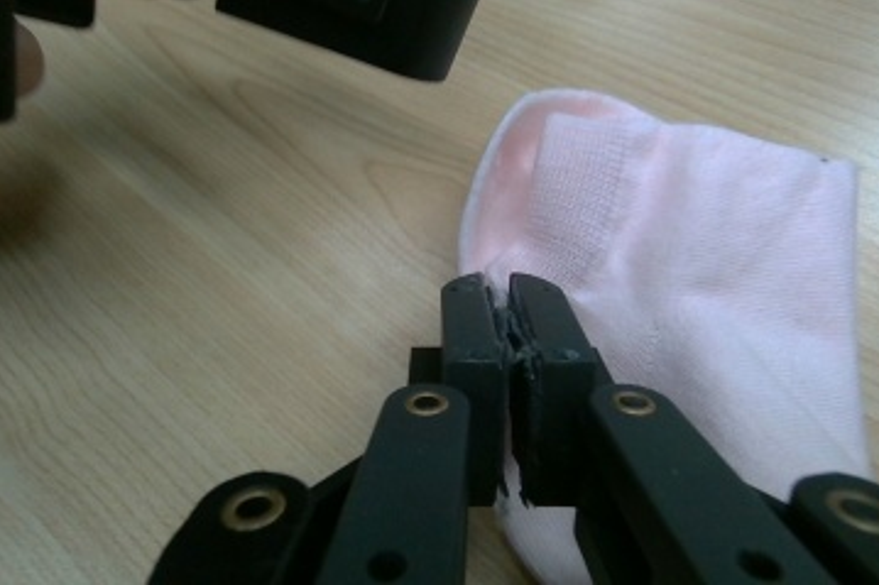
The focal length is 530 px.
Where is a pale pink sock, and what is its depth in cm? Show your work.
Position in the image: (684, 223)
Endpoints: (461, 233), (856, 341)
Apparent size = sqrt((856 - 461)^2 + (341 - 233)^2) = 409 px
Real size: about 7.5 cm
Depth = focal length * real size / apparent size = 530 * 7.5 / 409 = 9.7 cm
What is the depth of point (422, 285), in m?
0.12
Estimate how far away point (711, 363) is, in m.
0.09
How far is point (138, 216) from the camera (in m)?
0.14
